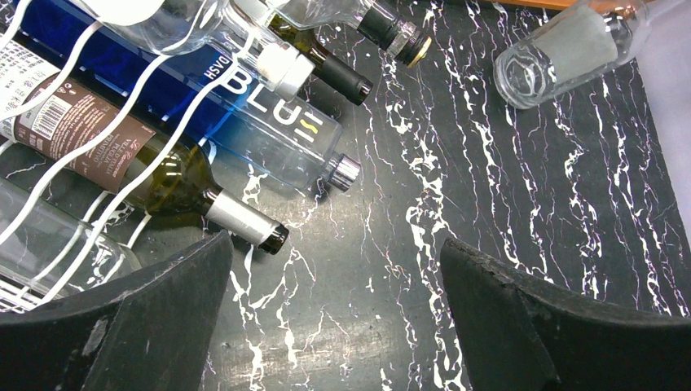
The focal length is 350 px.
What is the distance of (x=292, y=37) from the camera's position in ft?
1.141

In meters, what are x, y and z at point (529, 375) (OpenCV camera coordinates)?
(0.043, 0.040, 0.079)

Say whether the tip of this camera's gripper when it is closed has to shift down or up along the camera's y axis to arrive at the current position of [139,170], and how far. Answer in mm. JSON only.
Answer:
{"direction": "up", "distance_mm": 39}

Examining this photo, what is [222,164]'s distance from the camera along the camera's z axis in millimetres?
357

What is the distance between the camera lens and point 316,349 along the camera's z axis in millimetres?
351

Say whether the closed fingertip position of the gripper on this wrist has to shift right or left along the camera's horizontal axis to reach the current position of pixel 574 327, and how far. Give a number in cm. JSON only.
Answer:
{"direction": "right", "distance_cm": 4.6}

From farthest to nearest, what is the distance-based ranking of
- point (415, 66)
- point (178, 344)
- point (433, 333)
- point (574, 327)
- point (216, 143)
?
1. point (415, 66)
2. point (433, 333)
3. point (216, 143)
4. point (178, 344)
5. point (574, 327)

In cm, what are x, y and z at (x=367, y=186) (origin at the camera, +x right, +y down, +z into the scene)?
(3.2, -1.5, 40.7)

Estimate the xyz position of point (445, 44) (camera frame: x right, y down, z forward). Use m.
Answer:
(0.150, -0.218, 0.495)

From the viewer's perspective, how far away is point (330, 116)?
0.409 m

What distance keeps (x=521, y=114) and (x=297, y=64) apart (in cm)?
41.1

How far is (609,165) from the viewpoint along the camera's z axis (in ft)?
1.843

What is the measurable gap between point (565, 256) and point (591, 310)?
0.500m

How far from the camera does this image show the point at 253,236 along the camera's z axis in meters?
0.300

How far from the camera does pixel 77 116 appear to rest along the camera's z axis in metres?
0.249

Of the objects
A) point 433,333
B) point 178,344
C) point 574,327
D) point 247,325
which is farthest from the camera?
point 433,333

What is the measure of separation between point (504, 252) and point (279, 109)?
13.31 inches

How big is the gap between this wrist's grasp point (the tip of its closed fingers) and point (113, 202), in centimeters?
15.5

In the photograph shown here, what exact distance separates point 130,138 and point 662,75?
34.74 inches

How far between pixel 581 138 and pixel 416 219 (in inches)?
13.45

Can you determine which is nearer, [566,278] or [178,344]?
[178,344]

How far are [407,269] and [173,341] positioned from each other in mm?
331

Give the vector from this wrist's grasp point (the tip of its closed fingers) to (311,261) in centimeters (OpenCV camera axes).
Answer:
(-2.6, 4.7, 21.8)

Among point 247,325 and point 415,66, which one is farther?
point 415,66

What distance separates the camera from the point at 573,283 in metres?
0.485

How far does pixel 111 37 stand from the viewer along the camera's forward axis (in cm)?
26.7

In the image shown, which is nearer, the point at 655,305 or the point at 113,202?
the point at 113,202
